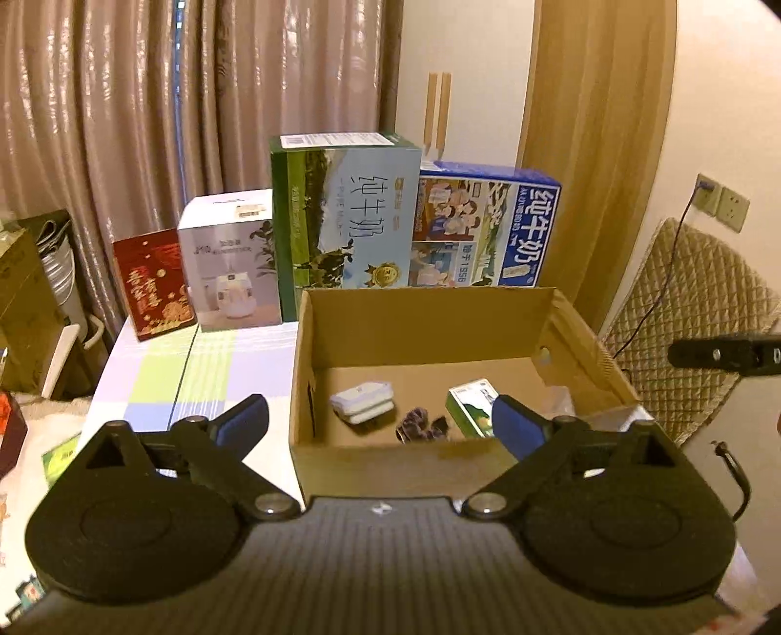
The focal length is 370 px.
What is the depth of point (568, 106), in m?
0.589
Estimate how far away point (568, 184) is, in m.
0.697
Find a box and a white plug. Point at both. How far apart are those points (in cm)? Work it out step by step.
Box: pixel (441, 313), depth ≈ 45.4 cm
White plug: pixel (361, 402), depth ≈ 39.4 cm
Difference in the image plane ≈ 13.7 cm
Depth difference = 45.4 - 39.4 = 6.0 cm
Total distance = sqrt(difference in the image plane^2 + depth difference^2) = sqrt(13.7^2 + 6.0^2) = 15.0 cm
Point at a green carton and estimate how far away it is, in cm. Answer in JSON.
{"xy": [470, 408], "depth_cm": 41.0}
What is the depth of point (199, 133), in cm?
110.0
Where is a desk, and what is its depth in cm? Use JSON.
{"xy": [205, 364], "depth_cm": 47.6}
